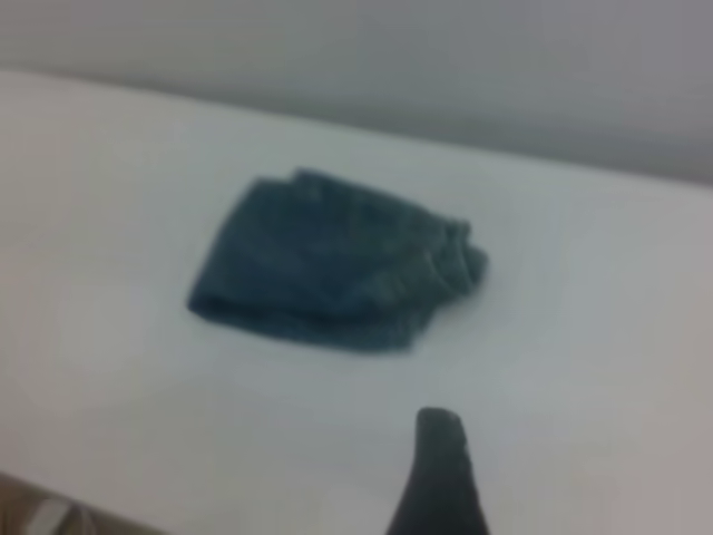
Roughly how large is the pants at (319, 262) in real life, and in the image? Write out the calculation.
Actual size ≈ 25.5 cm
Edges: (218, 233), (449, 301)
Apparent size = √((449 - 218)² + (301 - 233)²) = 241 px
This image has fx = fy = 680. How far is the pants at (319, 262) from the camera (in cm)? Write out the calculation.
Distance from the camera = focal length · actual size / apparent size = 680 · 25.5 / 241 = 72.0 cm
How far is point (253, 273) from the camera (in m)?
0.684
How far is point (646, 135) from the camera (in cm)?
81.9
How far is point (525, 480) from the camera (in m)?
0.556
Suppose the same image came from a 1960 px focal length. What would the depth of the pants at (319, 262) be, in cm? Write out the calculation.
Distance from the camera = focal length · actual size / apparent size = 1960 · 25.5 / 241 = 207.4 cm
